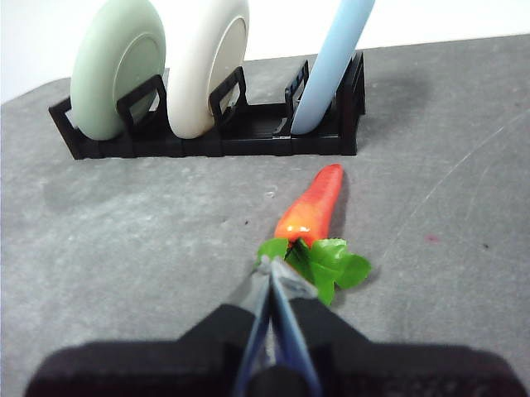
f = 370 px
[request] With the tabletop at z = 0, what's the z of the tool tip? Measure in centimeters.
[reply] 11.9
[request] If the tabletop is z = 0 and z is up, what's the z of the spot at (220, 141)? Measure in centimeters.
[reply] 1.8
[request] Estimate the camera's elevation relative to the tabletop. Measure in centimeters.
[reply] 21.6
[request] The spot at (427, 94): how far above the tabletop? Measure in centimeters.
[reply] 0.0
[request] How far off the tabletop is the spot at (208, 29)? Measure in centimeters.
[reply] 14.7
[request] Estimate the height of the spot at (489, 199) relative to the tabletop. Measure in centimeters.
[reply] 0.0
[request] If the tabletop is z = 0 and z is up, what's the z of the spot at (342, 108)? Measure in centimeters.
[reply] 5.3
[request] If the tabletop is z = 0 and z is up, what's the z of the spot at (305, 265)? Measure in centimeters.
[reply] 2.4
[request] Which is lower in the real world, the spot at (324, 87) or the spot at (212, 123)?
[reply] spot at (212, 123)
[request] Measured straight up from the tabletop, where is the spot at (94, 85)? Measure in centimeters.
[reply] 10.9
